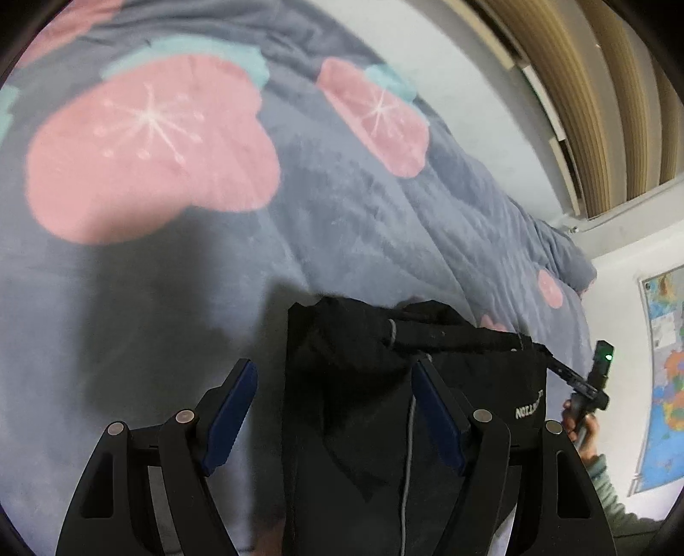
1. What's the z-distance of point (224, 350) from the camera?
Approx. 15.3 centimetres
2. Estimate how far from the lens point (313, 363) is.
Approx. 15.0 centimetres
3. What is the distance between the camera and point (439, 414)?
Approx. 8.2 centimetres
4. Point (450, 256): more than 20 centimetres from the lens or not? Write 1 for yes and 0 for no.
1
5. At what distance from the camera does point (327, 463) appear?
Approx. 13.1 centimetres
6. Tell me which of point (119, 191) and point (398, 137) sits nearer to the lens.
Point (119, 191)
7. What is the direct line distance between point (224, 350) and point (398, 137)?
Approx. 36.3 centimetres
